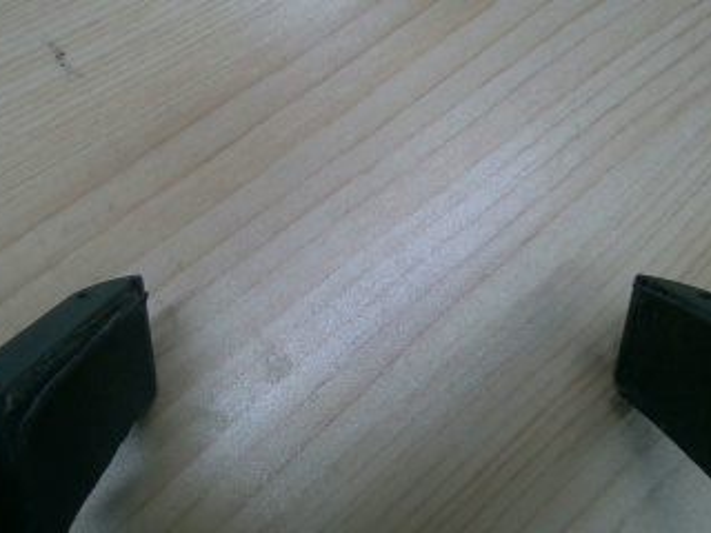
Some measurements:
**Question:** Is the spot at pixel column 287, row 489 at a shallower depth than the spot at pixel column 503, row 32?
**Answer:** yes

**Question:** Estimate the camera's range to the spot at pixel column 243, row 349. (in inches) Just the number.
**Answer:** 4.0

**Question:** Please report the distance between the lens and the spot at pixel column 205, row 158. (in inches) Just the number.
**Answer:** 4.6

